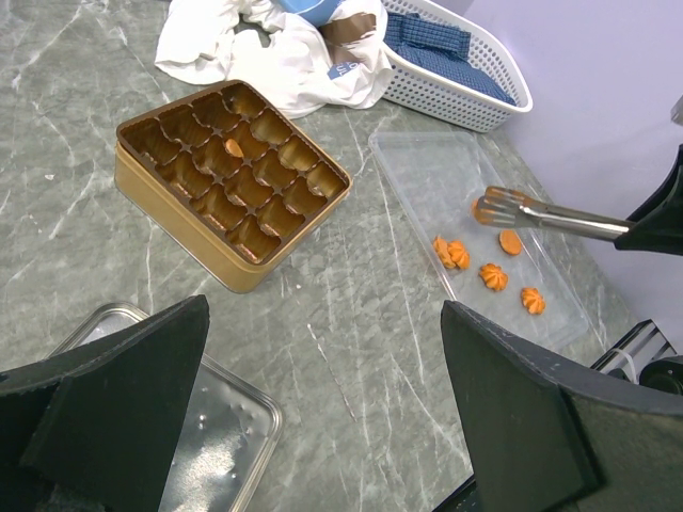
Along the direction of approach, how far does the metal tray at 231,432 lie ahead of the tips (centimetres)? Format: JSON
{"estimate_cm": 2.7}
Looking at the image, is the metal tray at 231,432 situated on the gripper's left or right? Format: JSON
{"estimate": "left"}
